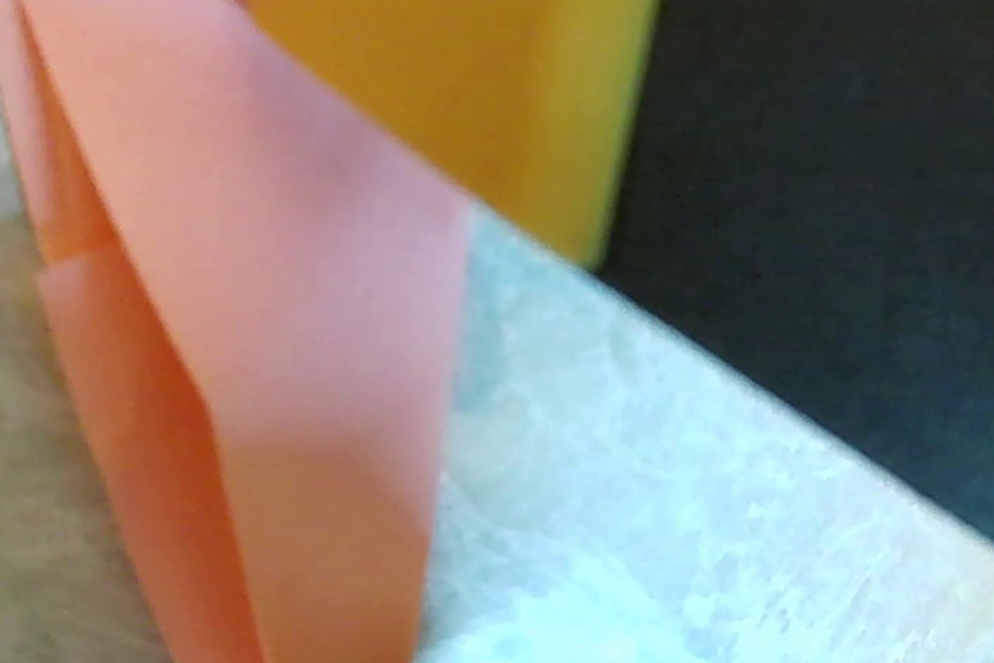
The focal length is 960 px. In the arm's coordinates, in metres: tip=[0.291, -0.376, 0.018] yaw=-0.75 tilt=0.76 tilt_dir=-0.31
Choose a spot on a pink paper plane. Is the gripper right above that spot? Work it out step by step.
Pink paper plane: at (230, 100)
Where the gripper would land: (408, 636)
Gap right in the image: about -0.017 m
Gap up in the image: about 0.058 m
Image right, in the arm's axes = (cos(yaw), sin(yaw)) = (cos(-0.75), sin(-0.75)) = (0.732, -0.682)
Image up, in the arm's axes = (-sin(yaw), cos(yaw)) = (0.682, 0.732)
Move = gap right * image right + gap up * image up = -0.017 * (0.732, -0.682) + 0.058 * (0.682, 0.732) = (0.027, 0.054) m
Target = tip + move = (0.291, -0.376) + (0.027, 0.054) = (0.318, -0.322) m
Distance to move = sqrt(0.027^2 + 0.054^2) = 0.060 m
Lined up (within 0.02 m)? 0.060 >= 0.02, so no
